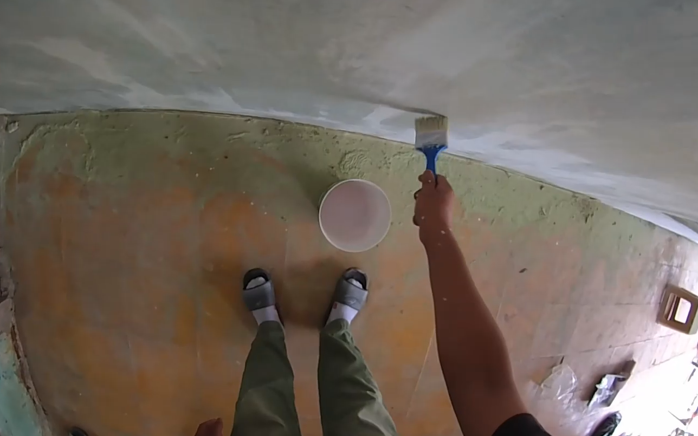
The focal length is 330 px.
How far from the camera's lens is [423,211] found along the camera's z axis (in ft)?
1.634

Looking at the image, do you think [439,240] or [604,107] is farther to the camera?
[439,240]

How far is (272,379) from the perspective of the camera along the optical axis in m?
0.769

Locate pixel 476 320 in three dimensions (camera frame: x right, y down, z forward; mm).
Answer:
(157, 123, 372)

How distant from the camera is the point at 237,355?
112.4 cm

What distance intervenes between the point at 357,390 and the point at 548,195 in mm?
1110

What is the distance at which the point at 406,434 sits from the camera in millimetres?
1263

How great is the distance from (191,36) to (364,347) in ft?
3.995

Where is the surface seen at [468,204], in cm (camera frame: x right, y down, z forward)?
(44.9, -5.3, 120.0)

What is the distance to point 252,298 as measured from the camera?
104.2 cm

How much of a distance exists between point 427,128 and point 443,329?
0.361 metres

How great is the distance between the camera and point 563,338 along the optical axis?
1.419m

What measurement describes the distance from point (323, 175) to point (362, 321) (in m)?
0.568

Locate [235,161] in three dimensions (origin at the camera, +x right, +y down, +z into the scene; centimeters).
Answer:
(-36.2, -18.4, 101.6)

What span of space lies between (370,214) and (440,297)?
2.074ft

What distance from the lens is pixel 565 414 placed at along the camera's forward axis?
5.525 ft

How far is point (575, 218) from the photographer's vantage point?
1.294m

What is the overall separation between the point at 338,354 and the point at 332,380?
111 mm

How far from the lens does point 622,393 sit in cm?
184.1
